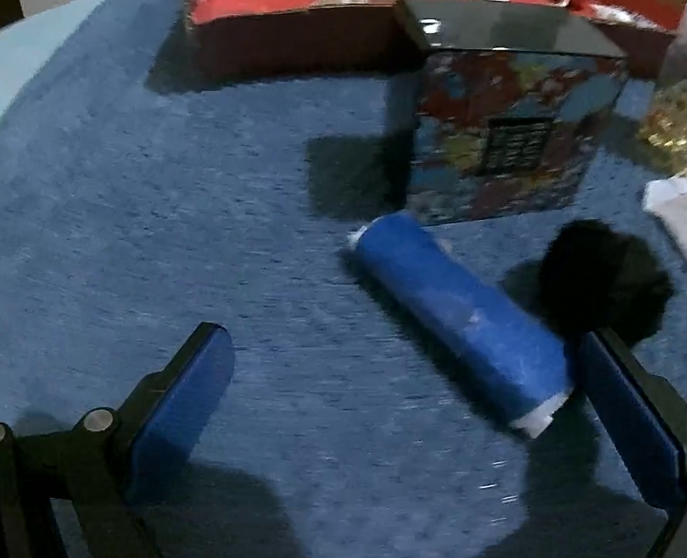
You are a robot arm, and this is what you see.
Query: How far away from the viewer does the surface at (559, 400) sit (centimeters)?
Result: ~9.4 centimeters
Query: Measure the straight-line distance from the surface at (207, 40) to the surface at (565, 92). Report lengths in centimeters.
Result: ~15.6 centimeters
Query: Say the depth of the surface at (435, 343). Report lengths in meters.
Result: ~0.117 meters
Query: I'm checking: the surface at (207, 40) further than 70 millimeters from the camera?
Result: Yes
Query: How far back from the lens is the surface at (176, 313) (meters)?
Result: ~0.124 meters
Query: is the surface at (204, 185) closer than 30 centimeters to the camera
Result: Yes
